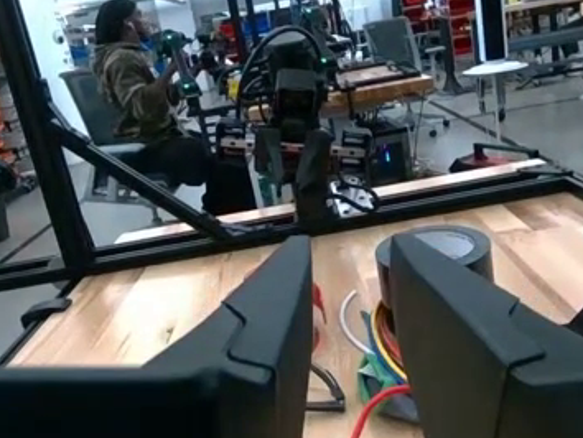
Looking down from my wrist, is the dark round spool located at (460, 242) off to my left? Return a boolean.
Answer: false
